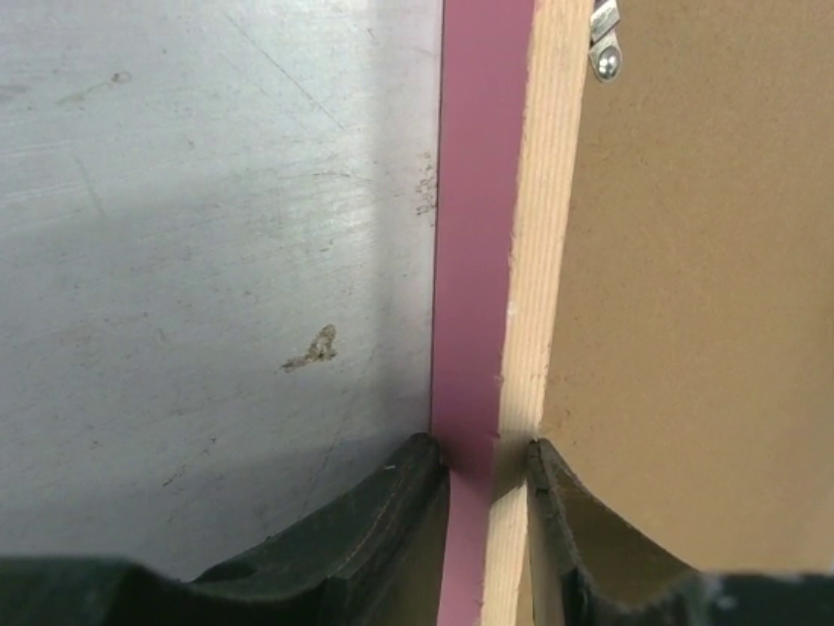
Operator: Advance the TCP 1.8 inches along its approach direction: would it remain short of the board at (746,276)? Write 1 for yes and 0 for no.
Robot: 1
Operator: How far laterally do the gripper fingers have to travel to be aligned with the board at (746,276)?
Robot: Right: 8.1 centimetres
